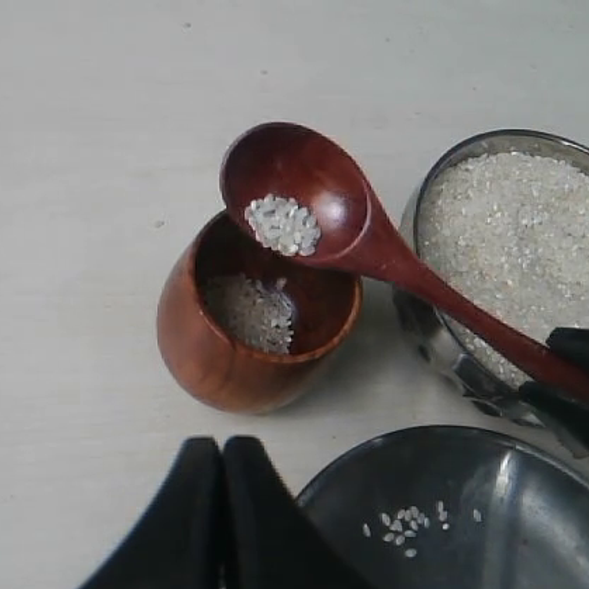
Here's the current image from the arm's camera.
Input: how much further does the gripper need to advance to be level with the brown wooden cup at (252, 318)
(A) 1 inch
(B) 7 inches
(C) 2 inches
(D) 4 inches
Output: B
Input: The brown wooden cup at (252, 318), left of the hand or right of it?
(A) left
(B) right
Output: B
